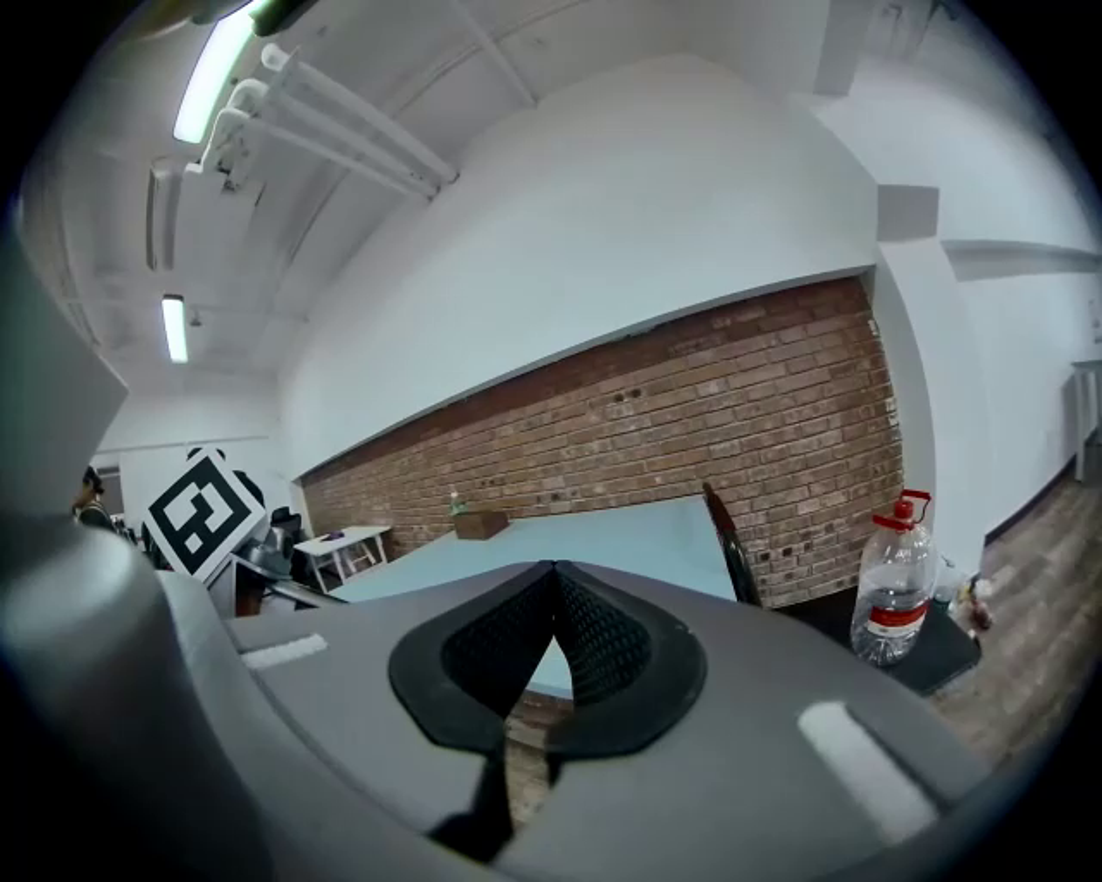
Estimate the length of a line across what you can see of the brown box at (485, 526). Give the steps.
True size ≈ 22.7 cm
Edges: (455, 526), (507, 526)
Size in the image = 507 - 455 = 52 px
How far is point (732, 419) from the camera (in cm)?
82.7
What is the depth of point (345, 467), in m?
2.035
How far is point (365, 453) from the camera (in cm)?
182.1
